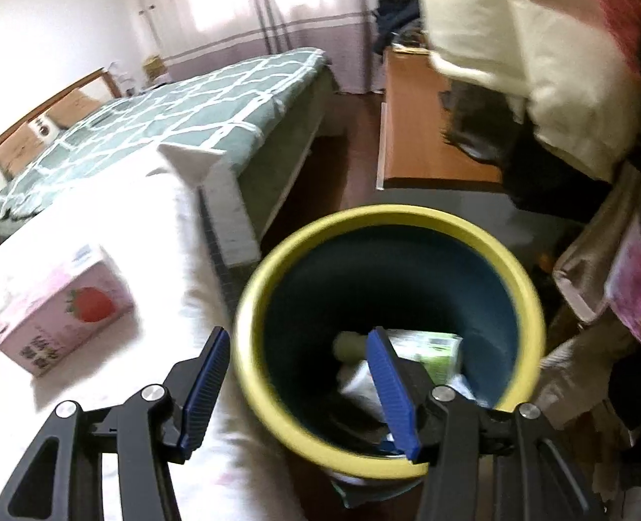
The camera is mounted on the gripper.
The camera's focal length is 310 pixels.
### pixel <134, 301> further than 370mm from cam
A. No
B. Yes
A

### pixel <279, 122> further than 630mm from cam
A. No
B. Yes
B

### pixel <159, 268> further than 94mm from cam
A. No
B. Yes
B

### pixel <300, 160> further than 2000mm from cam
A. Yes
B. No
B

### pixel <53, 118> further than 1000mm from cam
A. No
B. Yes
B

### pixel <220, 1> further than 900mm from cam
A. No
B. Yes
B

